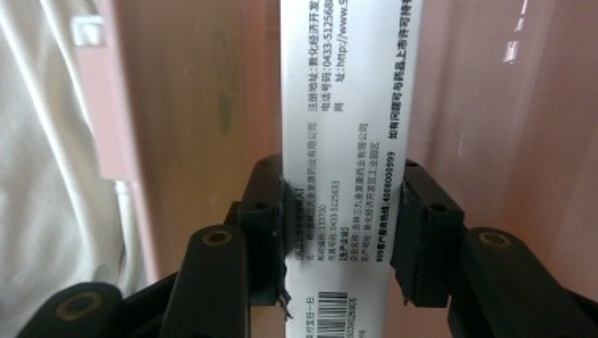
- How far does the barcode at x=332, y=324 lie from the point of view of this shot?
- It's roughly 0.104 metres from the lens.
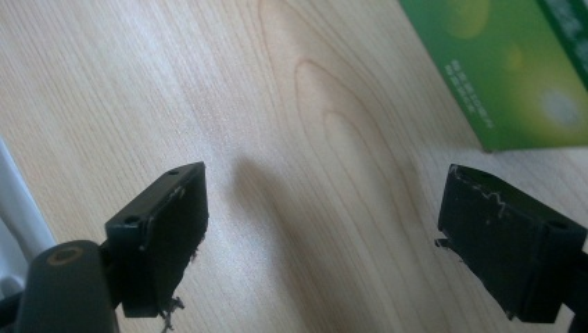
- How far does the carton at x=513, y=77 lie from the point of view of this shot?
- It's roughly 0.082 metres from the lens.
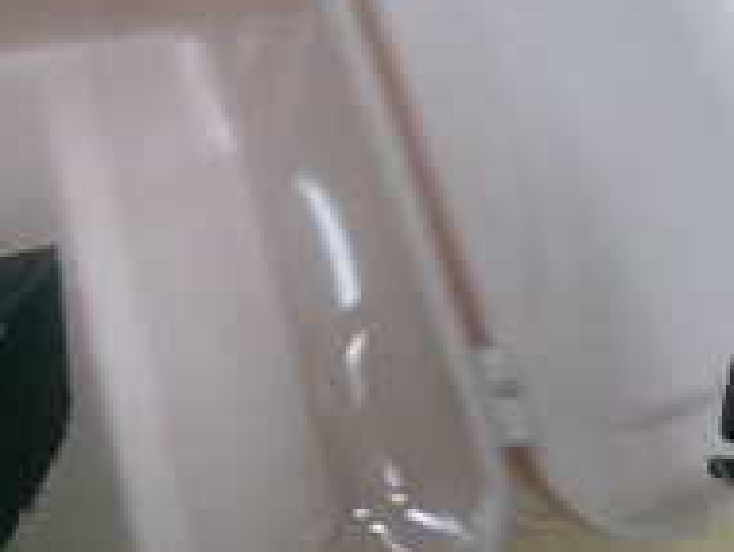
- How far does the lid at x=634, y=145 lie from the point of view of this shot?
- It's roughly 0.343 metres from the lens.
